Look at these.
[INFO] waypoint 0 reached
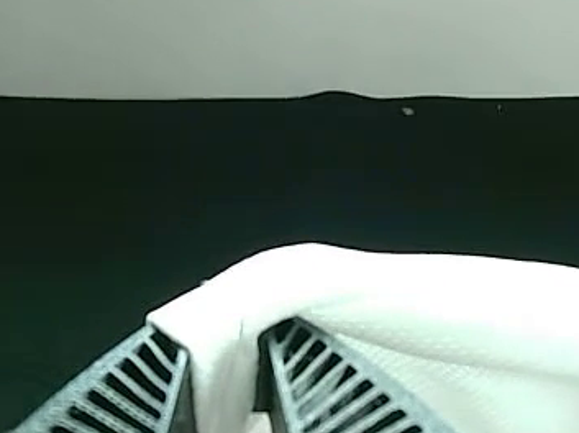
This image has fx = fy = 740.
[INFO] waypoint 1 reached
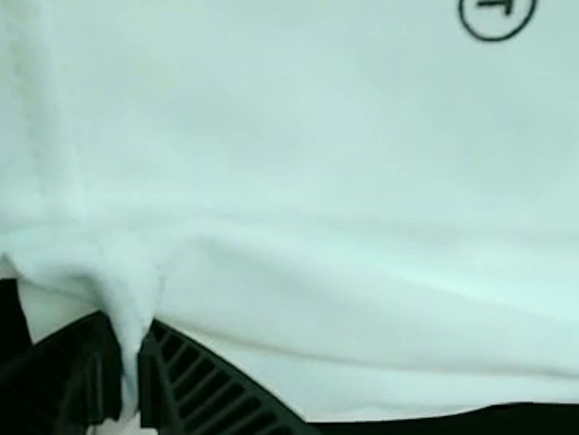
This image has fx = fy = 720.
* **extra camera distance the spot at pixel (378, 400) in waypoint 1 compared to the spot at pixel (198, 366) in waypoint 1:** 5.3 cm
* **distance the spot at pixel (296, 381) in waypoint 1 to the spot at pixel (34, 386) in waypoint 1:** 8.0 cm
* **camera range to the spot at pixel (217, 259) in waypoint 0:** 55.1 cm
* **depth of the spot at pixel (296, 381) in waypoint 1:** 18.9 cm
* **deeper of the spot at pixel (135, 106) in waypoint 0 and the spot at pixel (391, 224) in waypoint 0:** the spot at pixel (135, 106) in waypoint 0
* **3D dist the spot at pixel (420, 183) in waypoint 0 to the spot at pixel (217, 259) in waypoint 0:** 17.6 cm
